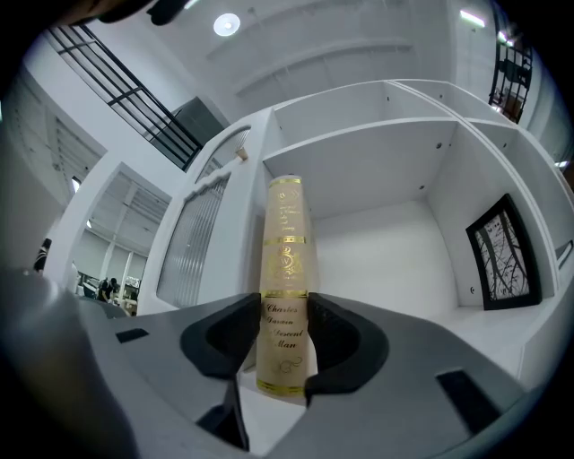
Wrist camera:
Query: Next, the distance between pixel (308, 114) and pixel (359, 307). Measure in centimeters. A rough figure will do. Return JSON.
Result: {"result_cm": 54}
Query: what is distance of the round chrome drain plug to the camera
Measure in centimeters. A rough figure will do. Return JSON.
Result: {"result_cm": null}
